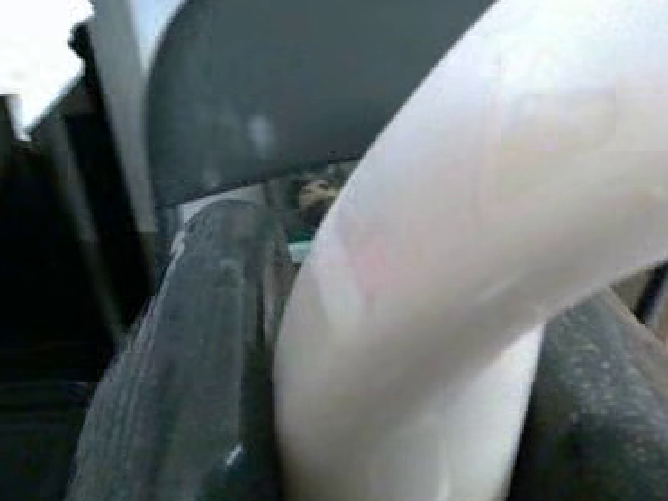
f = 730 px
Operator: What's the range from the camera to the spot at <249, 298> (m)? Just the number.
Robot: 0.066
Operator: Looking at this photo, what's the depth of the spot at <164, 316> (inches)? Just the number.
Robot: 2.5
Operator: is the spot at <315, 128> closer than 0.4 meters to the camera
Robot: no
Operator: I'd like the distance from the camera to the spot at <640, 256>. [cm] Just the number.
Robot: 6.4
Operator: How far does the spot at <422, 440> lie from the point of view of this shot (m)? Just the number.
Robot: 0.060
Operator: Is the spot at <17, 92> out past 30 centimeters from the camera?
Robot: yes
